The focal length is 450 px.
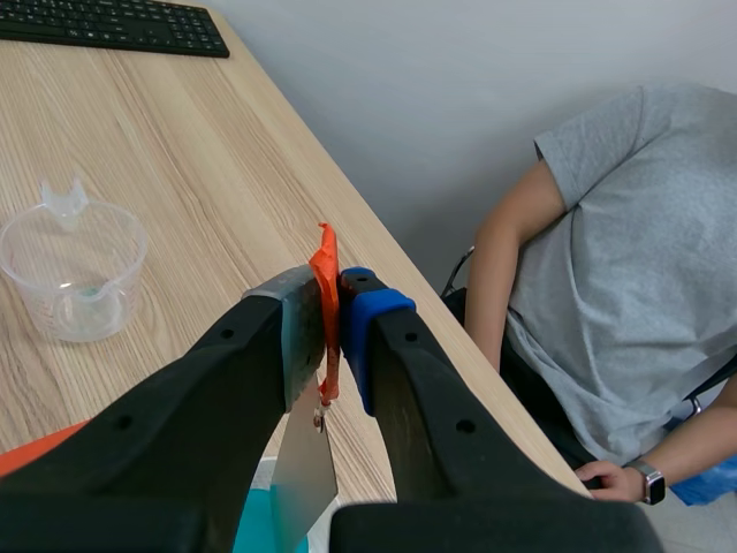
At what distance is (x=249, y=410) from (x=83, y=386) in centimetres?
33.1

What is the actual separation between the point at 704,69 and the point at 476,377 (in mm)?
704

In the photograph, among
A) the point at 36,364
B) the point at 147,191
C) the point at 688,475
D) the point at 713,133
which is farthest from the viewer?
the point at 688,475

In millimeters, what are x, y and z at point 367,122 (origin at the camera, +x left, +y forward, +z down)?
(15, 902, -303)

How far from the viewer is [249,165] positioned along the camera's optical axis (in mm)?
574

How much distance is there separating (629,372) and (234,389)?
762 mm

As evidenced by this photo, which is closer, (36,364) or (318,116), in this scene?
(36,364)

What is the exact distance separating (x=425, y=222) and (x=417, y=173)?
13.9cm

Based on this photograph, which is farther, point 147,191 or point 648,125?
point 648,125

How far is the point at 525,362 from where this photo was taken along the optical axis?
731 mm

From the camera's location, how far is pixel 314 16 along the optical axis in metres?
0.77

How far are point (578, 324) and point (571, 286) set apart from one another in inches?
2.38

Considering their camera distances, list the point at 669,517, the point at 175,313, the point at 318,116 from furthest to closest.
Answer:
the point at 669,517
the point at 318,116
the point at 175,313

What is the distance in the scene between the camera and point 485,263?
2.536ft

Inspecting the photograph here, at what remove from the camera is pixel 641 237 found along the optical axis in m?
0.67

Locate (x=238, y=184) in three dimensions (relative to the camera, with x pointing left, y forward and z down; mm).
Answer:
(165, 545, -108)

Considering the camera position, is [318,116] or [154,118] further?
[318,116]

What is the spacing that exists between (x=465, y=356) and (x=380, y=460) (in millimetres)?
172

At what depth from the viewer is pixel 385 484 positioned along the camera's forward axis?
0.40 meters

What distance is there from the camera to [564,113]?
85.0cm

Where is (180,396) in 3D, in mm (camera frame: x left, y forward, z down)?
(30, 68, 19)

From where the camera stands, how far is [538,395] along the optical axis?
729 millimetres

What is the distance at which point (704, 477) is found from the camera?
4.756 ft
